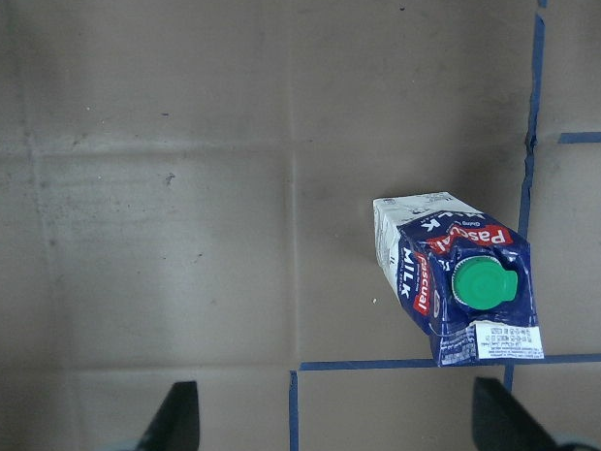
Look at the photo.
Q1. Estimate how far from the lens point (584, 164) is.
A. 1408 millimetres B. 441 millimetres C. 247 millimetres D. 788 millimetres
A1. B

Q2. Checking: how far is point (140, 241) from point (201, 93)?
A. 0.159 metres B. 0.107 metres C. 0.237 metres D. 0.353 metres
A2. A

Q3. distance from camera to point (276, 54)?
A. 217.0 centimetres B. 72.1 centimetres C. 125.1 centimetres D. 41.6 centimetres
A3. D

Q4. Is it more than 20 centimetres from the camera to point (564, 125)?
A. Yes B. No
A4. A

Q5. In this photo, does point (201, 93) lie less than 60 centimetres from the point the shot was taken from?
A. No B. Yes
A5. B

